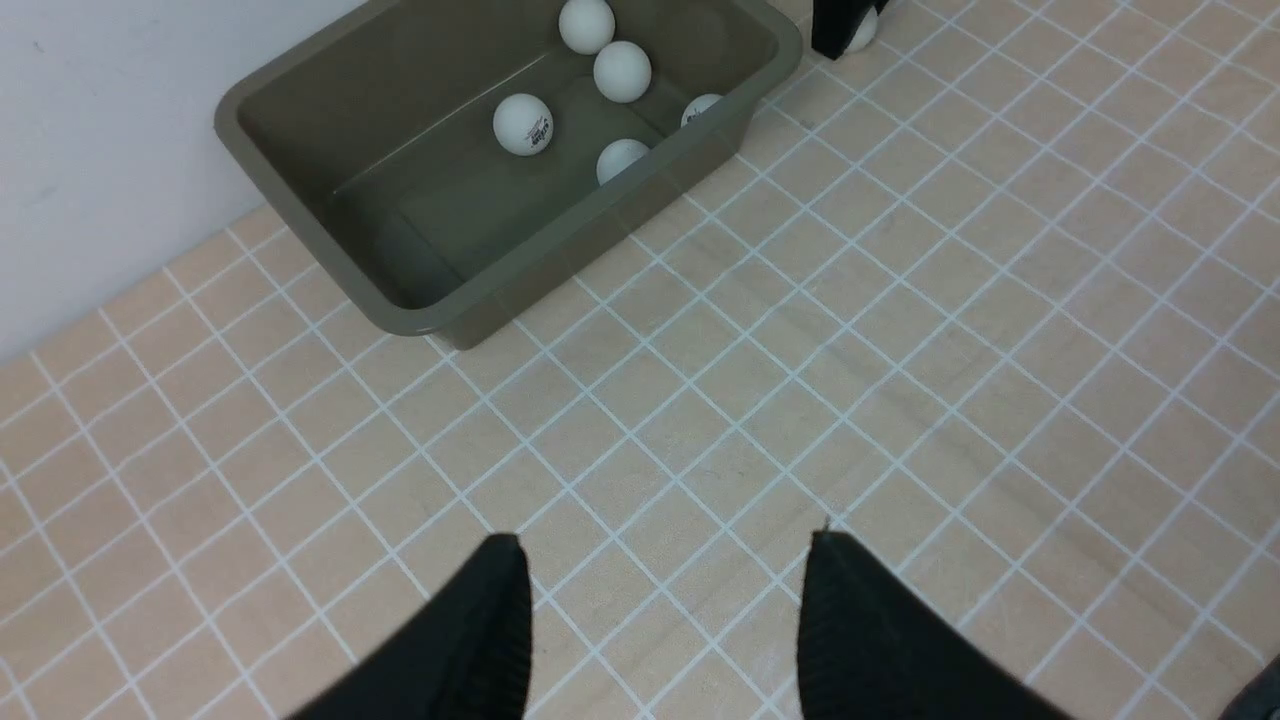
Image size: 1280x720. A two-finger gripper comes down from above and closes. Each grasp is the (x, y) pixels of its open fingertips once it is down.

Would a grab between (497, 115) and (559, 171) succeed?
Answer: Yes

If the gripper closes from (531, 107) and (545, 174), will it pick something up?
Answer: Yes

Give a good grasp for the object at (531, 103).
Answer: [[468, 163], [584, 120]]

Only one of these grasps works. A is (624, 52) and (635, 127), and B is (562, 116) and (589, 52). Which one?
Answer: A

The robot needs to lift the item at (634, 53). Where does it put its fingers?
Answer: [[584, 95], [666, 84]]

